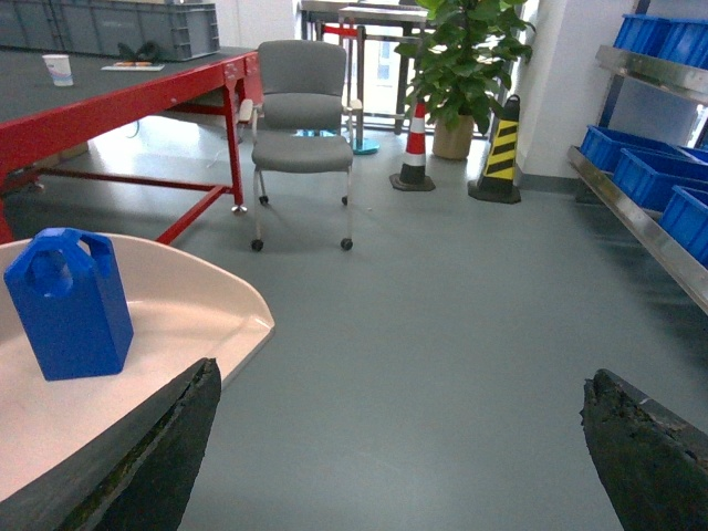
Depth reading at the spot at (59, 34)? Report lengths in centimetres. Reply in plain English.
Roughly 199.3cm from the viewpoint.

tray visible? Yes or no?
yes

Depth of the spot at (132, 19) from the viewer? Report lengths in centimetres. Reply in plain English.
Estimated at 190.5cm.

